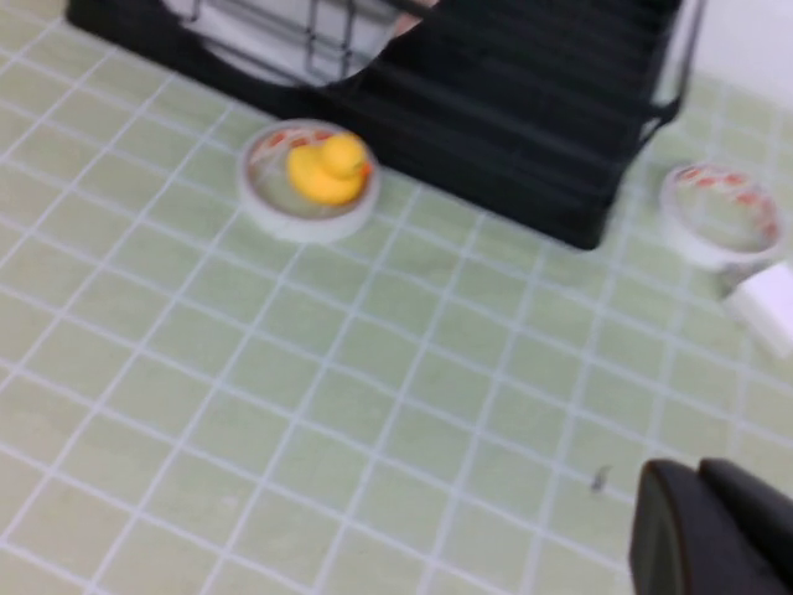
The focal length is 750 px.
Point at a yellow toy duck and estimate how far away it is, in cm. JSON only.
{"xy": [328, 172], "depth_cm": 48.8}
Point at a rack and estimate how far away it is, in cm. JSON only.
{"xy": [513, 104], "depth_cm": 56.4}
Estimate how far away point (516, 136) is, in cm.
54.1
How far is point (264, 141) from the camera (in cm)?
51.0
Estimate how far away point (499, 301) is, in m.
0.494
